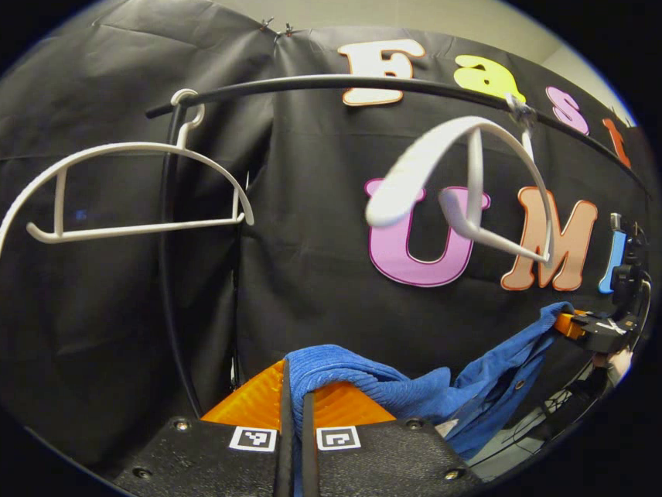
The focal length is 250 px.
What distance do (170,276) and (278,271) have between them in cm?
43.1

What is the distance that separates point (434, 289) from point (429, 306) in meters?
0.048

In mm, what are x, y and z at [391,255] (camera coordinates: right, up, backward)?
(153, -20, -606)

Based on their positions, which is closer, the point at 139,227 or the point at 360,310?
the point at 139,227

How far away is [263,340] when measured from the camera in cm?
66.4

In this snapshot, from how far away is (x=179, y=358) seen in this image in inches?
9.45

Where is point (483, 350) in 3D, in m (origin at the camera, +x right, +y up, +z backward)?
(0.436, -0.313, -0.539)

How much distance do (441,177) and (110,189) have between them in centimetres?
68.8

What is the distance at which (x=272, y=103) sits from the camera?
2.040ft

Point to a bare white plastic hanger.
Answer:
[476,173]

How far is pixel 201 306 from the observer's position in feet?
1.832

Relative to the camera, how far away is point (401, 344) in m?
0.596

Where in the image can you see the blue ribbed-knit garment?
[375, 379]

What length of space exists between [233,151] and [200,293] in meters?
0.417

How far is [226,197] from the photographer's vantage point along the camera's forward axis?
0.563 meters

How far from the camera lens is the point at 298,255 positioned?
651 mm

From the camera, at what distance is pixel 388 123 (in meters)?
0.556

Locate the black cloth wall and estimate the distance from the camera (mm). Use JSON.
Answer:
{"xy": [97, 314], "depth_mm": 265}

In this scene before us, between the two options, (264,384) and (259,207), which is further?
(259,207)

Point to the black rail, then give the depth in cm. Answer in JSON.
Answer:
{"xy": [345, 84], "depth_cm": 17.9}

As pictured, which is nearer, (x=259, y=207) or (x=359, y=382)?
(x=359, y=382)
